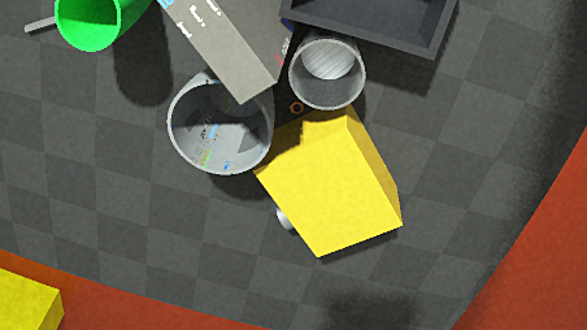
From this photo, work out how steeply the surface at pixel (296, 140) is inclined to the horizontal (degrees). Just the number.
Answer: 90
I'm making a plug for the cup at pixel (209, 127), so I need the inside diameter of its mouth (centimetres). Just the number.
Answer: 6.5
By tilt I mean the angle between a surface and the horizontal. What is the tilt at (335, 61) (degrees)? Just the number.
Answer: 0
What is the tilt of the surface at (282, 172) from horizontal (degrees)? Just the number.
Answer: 0
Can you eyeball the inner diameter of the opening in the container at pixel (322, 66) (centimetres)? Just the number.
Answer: 4.5
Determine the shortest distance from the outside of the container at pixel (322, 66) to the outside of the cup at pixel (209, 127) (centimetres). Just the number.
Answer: 1.6
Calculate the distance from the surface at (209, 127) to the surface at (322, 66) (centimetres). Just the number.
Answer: 9.6
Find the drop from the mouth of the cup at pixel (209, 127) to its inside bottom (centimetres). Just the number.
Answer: 6.4
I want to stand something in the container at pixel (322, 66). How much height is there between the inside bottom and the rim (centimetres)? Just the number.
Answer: 4.1
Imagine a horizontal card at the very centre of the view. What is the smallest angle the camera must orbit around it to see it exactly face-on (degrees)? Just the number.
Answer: 33
